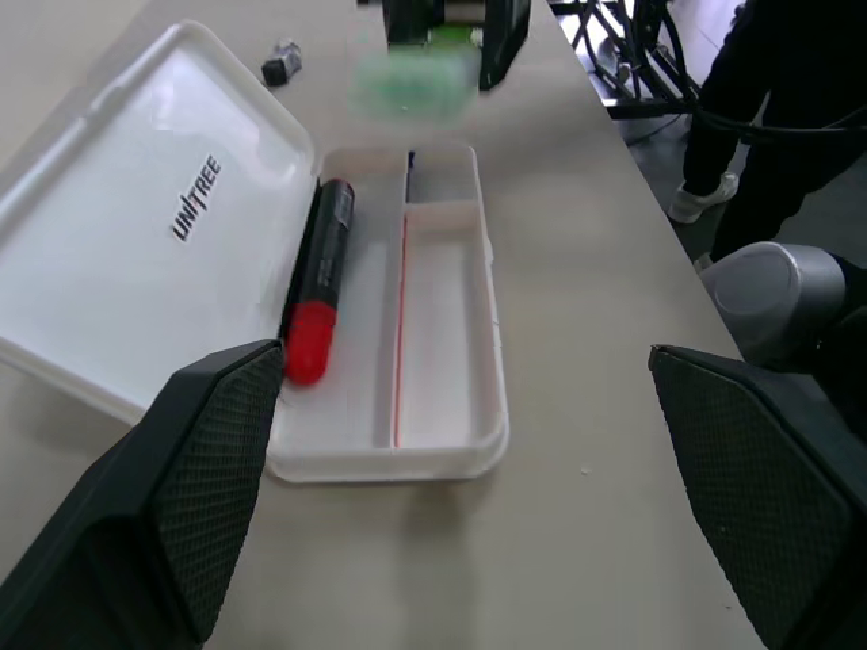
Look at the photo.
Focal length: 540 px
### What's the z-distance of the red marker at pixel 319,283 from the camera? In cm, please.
Approximately 21 centimetres.

